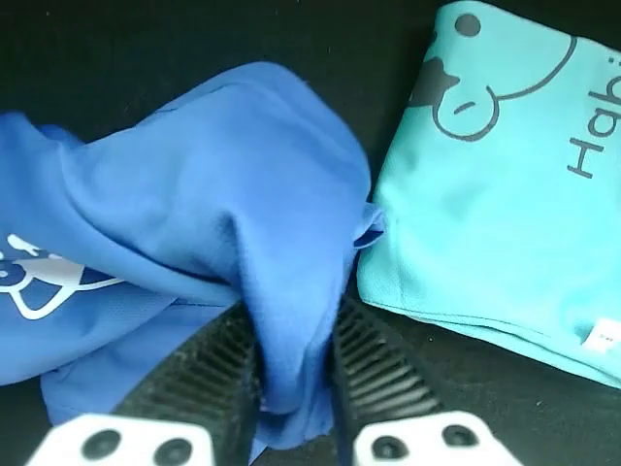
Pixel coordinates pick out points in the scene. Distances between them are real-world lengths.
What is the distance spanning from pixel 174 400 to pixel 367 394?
0.126 feet

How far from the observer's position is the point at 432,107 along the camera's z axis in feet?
0.661

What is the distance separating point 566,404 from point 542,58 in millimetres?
182

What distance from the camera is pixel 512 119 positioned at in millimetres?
201

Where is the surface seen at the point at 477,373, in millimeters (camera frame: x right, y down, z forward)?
(86, 76, 239)

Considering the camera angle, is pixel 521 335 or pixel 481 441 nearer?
pixel 481 441

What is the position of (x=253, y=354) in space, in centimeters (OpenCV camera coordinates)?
(-1.6, 2.9, 10.4)

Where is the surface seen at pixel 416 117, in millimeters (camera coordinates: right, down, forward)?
(45, -54, 205)

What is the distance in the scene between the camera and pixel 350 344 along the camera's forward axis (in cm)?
10.5

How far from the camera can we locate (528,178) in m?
0.202

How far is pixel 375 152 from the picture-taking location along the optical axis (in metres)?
0.225

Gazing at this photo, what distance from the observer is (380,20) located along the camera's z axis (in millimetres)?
218

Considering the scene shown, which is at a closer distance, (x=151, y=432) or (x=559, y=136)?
(x=151, y=432)

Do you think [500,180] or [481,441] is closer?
[481,441]

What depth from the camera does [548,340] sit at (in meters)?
0.198

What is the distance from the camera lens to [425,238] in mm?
198

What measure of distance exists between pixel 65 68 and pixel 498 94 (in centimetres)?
20.7

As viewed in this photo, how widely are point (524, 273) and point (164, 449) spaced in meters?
0.174

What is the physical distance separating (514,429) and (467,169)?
0.490 ft

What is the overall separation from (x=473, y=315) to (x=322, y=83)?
13.3 centimetres

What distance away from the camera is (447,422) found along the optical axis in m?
0.079
